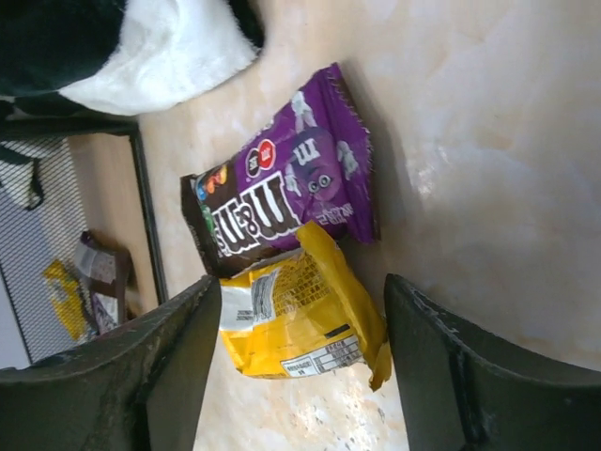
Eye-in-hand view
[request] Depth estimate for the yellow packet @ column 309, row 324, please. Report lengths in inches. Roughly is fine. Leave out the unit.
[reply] 6
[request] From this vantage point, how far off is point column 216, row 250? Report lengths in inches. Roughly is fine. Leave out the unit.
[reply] 9
